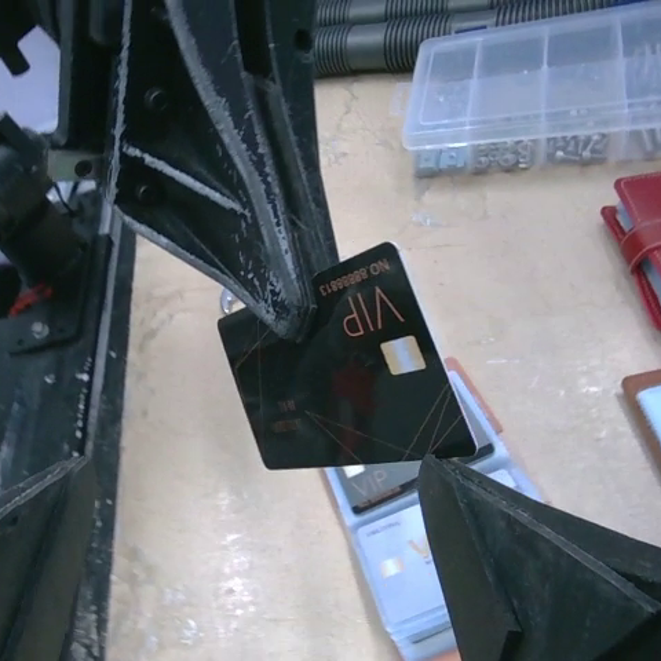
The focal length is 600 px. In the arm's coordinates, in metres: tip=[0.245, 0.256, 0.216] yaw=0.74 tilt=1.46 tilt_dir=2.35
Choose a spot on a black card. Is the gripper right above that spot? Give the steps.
Black card: pixel (350, 402)
Where the gripper would land: (388, 605)
Error right in the picture ≈ 0.023 m, ignoring height (the point only appears left of the landing spot because of the viewpoint)
Error up in the picture ≈ 0.013 m
Picture right, in the arm's axes = (cos(yaw), sin(yaw)) = (cos(0.74), sin(0.74)) = (0.738, 0.674)
Picture up, in the arm's axes = (-sin(yaw), cos(yaw)) = (-0.674, 0.738)
Move = error right × picture right + error up × picture up = 0.023 × (0.738, 0.674) + 0.013 × (-0.674, 0.738) = (0.008, 0.025) m
New position = tip + move = (0.245, 0.256) + (0.008, 0.025) = (0.253, 0.281) m
Distance to move = √(0.008² + 0.025²) = 0.026 m
Lined up (within 0.02 m)? 0.026 ≥ 0.02, so no
